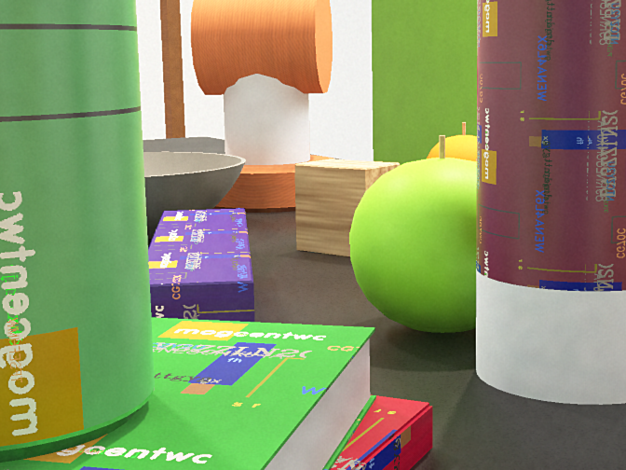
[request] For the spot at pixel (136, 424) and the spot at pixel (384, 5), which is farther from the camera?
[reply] It's the spot at pixel (384, 5).
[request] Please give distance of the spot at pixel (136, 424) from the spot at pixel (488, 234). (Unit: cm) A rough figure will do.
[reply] My estimate is 18 cm.
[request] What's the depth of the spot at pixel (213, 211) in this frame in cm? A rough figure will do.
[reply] 58 cm or so.
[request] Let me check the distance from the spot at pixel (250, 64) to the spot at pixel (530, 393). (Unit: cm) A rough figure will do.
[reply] My estimate is 51 cm.
